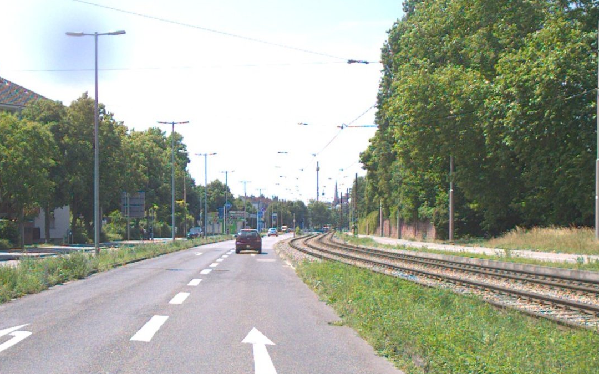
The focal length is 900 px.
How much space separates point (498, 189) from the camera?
5985cm

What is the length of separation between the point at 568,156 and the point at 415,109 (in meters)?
10.8

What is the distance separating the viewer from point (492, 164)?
59.5m

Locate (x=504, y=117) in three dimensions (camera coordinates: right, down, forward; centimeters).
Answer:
(1218, -390, 5449)

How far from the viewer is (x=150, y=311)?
53.9 feet

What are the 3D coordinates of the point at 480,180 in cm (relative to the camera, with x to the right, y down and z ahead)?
(1181, -37, 5967)

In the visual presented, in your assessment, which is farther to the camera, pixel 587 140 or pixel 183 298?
pixel 587 140

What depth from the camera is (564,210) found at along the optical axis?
64.4m

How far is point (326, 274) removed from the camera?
23.8 meters

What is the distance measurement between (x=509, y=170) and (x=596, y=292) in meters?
42.6

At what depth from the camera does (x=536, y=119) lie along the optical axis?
53174 mm

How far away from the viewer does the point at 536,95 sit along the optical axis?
52255 mm

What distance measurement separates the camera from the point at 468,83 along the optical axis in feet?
187

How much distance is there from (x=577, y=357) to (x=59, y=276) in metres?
17.7

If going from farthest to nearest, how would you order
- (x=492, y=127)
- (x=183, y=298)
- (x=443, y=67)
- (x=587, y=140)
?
(x=443, y=67) > (x=492, y=127) > (x=587, y=140) > (x=183, y=298)

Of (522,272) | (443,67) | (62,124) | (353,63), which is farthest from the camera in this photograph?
(62,124)

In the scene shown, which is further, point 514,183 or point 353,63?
point 514,183

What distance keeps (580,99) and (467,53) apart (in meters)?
11.4

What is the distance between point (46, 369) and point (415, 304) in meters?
6.75

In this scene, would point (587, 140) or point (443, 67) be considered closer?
point (587, 140)

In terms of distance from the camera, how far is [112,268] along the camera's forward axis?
108ft

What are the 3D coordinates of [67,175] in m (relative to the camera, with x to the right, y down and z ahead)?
(-20.42, -0.99, 78.07)

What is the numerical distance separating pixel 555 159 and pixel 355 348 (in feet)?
142
